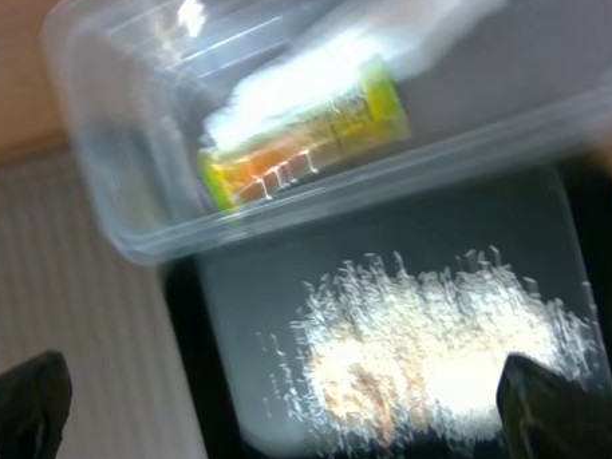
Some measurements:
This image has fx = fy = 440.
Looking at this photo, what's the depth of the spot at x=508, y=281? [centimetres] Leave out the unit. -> 28.1
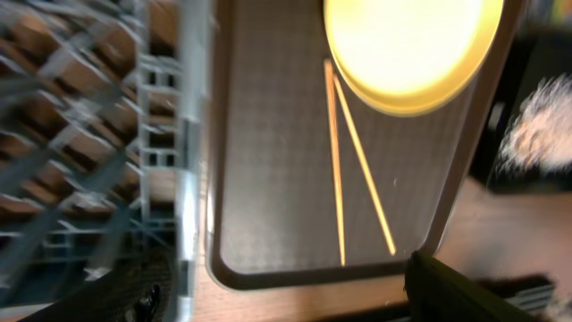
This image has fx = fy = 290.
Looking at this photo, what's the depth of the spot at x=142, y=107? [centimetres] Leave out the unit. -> 22.7
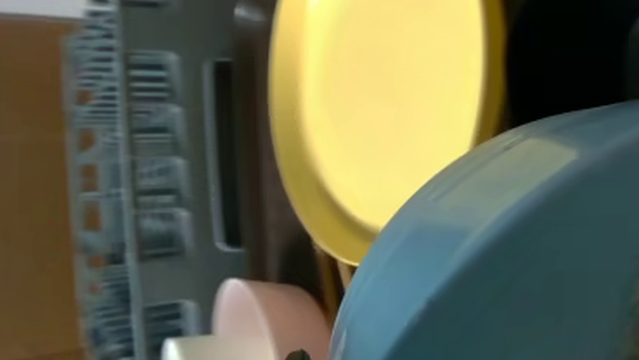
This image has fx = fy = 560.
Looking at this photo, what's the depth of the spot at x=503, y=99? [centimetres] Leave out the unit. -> 20.1
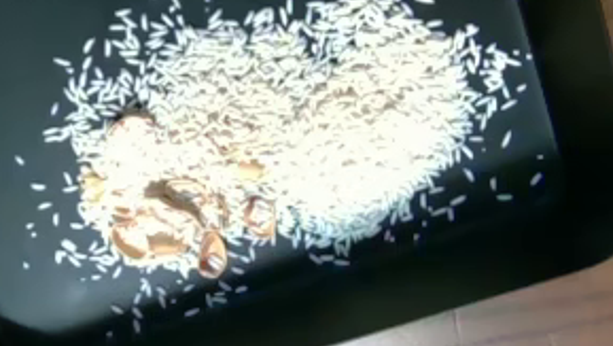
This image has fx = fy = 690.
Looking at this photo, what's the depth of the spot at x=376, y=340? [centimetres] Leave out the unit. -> 31.4
